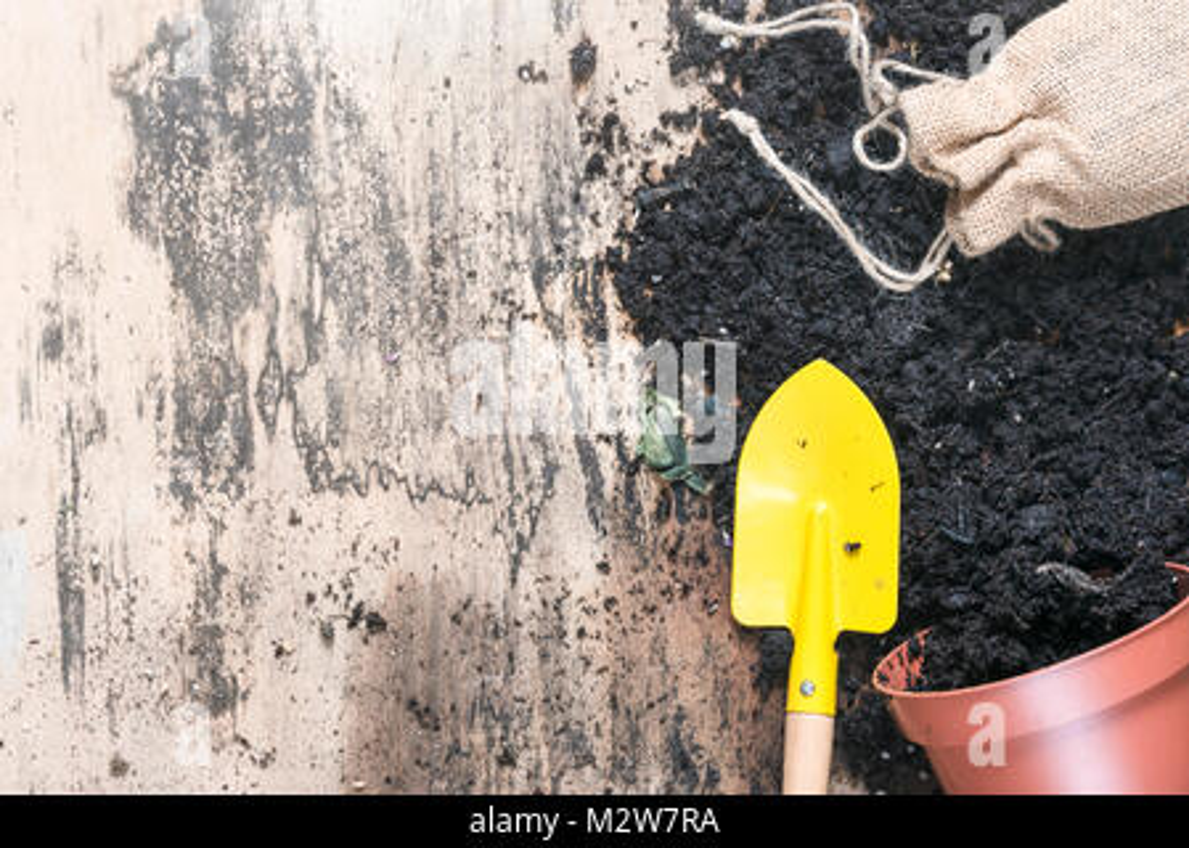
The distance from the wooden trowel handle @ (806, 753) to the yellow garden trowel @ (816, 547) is 5.8cm.
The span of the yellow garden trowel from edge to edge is 4.6cm.
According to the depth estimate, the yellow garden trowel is 51.4cm from the camera.
